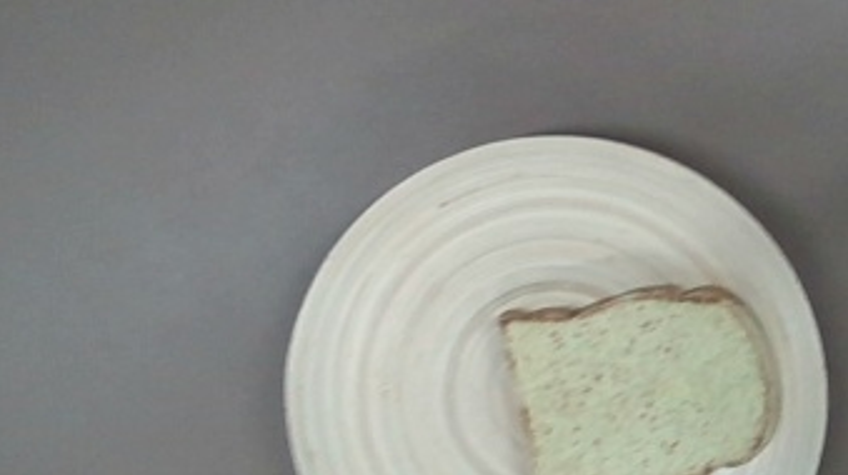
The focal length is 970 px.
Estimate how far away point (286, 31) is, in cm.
55.1
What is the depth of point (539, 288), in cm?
55.4
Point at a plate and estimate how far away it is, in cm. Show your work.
Pixel: (411, 453)
Opposite edges: (286, 400), (826, 400)
Span in the image = 826 - 286 = 540 px
Actual span ≈ 29.9 cm
Depth = focal length × actual span / span in the image = 970 × 29.9 / 540 = 53.7 cm
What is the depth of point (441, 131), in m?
0.559
